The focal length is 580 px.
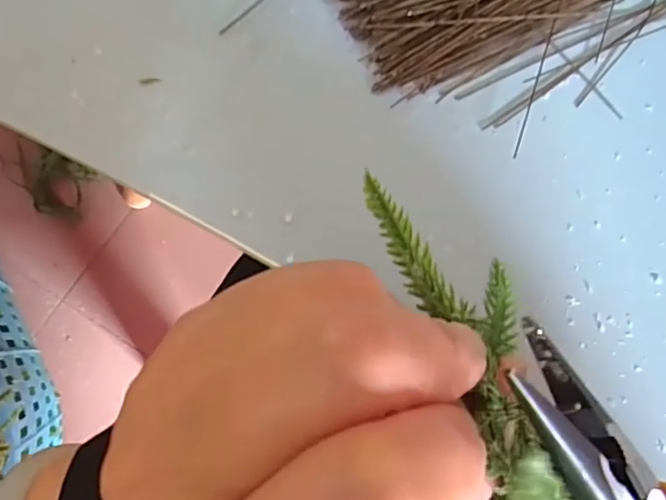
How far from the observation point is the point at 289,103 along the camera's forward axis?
0.723 ft

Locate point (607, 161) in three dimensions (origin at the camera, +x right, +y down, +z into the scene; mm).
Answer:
(111, -36, 232)

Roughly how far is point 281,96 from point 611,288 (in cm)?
14.8

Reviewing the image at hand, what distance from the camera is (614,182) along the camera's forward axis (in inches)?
9.11

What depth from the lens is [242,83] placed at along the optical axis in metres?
0.219

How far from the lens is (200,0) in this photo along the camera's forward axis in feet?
0.731

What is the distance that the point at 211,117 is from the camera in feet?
0.716

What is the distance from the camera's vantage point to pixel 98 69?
0.216 m

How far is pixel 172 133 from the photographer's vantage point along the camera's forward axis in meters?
0.217

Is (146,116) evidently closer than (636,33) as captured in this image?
Yes

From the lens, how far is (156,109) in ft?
0.712

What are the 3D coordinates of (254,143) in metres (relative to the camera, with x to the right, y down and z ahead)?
(-0.028, -0.038, 0.218)

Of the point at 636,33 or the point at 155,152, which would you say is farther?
the point at 636,33

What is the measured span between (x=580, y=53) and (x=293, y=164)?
0.124 meters

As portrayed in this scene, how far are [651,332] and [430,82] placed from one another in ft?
0.440

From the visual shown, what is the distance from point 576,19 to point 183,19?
0.151 metres

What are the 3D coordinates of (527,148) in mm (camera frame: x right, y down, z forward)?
(77, -39, 229)

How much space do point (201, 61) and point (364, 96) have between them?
0.060 meters

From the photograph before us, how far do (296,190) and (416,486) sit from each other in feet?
0.504

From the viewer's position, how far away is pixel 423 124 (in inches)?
8.93
